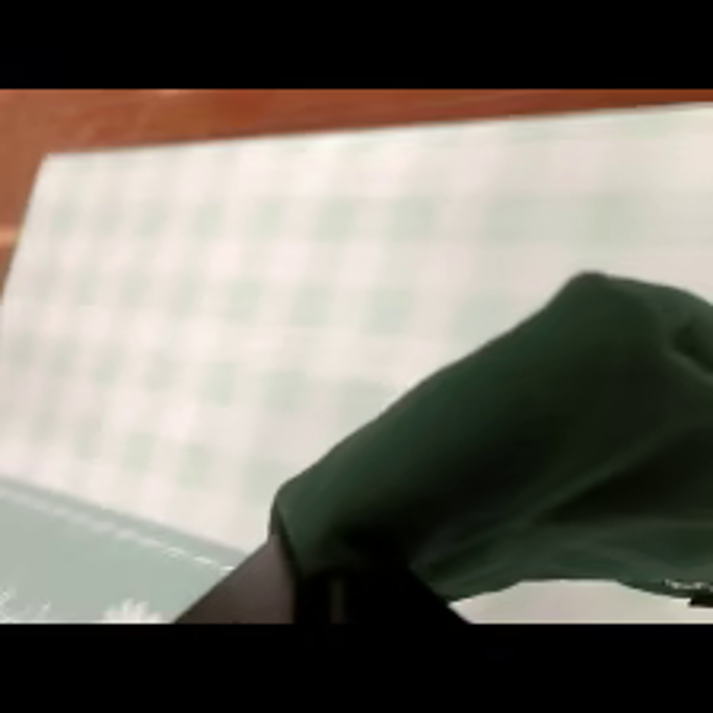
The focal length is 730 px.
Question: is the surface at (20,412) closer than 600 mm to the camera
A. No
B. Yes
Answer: A.

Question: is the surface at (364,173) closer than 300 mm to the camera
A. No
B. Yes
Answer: A.

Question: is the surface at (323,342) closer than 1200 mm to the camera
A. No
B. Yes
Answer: B.

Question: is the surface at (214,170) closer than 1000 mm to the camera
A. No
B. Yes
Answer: B.

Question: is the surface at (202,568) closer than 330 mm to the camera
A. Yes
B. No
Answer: B.

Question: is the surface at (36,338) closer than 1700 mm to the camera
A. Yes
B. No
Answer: A.

